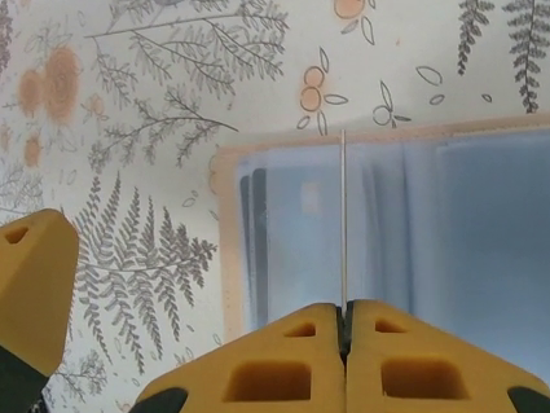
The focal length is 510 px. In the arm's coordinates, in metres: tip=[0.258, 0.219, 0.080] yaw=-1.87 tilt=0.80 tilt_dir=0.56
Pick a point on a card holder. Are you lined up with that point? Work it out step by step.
Card holder: pixel (510, 262)
Spot straight below the gripper: (487, 268)
Offset right in the image ≈ 0.006 m
Offset up in the image ≈ 0.003 m
Image right, in the arm's axes = (cos(yaw), sin(yaw)) = (cos(-1.87), sin(-1.87)) = (-0.295, -0.956)
Image up, in the arm's axes = (-sin(yaw), cos(yaw)) = (0.956, -0.295)
Move = offset right · image right + offset up · image up = 0.006 · (-0.295, -0.956) + 0.003 · (0.956, -0.295) = (0.001, -0.007) m
Target = tip + move = (0.258, 0.219) + (0.001, -0.007) = (0.259, 0.212) m
Length of the move = √(0.001² + (-0.007)²) = 0.007 m
Lined up (within 0.02 m)? 0.007 < 0.02, so yes
